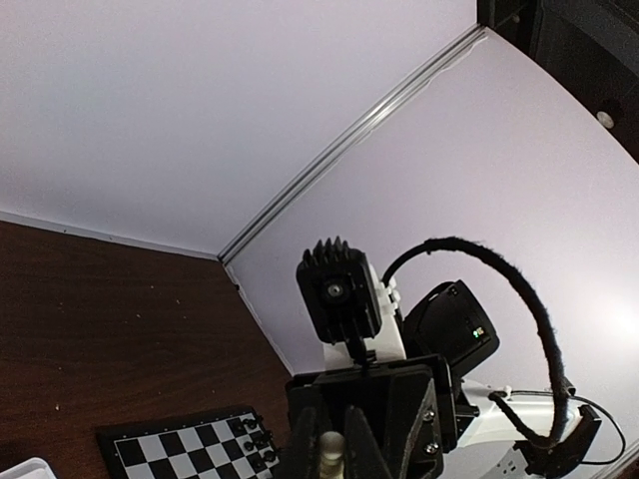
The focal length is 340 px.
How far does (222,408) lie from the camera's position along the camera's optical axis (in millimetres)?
482

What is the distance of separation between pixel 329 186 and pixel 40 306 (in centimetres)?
66.8

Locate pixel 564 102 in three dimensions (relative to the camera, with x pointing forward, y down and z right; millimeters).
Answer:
(634, -362, 580)

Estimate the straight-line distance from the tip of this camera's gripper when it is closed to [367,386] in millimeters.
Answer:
84

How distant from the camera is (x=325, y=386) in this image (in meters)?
0.18

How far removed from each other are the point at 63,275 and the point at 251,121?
1.390 ft

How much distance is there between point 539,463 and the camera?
1.042 feet

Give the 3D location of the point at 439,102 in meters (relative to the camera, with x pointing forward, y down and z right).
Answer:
(0.753, -0.366, 0.276)

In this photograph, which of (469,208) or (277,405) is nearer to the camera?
(277,405)

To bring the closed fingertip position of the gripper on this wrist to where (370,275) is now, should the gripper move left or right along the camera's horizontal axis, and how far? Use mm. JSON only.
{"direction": "right", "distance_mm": 20}

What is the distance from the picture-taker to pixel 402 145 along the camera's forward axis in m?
0.77

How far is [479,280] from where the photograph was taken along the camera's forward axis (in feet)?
2.15

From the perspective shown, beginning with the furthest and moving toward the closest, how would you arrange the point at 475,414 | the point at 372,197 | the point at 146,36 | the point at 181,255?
the point at 372,197, the point at 181,255, the point at 146,36, the point at 475,414

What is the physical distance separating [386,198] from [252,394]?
51.2 cm

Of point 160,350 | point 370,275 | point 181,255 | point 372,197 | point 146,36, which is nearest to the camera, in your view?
point 370,275

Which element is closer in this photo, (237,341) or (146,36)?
(146,36)

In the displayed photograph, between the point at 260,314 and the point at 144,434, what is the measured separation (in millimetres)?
517

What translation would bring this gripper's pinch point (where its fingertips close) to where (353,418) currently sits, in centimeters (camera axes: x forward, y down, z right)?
(-0.9, -0.7, 0.6)

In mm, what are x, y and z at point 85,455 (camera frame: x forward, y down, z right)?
(251, 224, -264)

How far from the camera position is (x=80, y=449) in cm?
25.1

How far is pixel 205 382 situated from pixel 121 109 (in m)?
0.45

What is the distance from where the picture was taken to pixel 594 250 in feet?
1.87

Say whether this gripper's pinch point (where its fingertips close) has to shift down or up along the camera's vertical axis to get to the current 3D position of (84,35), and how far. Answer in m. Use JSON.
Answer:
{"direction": "up", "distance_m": 0.316}

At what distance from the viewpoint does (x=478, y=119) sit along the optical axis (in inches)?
27.99

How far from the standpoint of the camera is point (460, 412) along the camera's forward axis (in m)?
0.26

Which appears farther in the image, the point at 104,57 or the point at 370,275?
the point at 104,57

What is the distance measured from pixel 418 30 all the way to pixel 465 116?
235 millimetres
